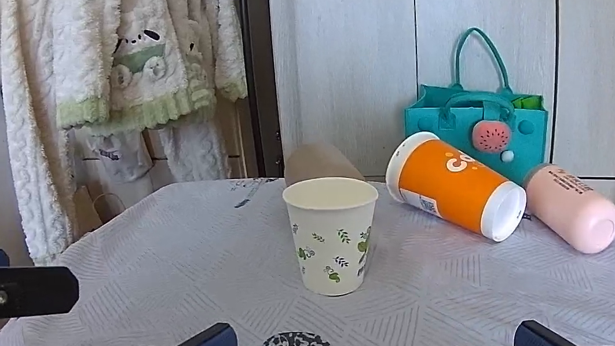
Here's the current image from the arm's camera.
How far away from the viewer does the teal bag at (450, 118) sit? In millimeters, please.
Its depth is about 828 mm.
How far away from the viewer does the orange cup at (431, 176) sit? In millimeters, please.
Its depth is about 433 mm.
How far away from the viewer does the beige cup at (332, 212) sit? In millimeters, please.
Its depth is about 306 mm.
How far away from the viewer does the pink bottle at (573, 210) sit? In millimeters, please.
Its depth is about 378 mm.
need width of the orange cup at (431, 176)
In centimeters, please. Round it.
About 7 cm.
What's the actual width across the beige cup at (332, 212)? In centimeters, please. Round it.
Around 6 cm across.
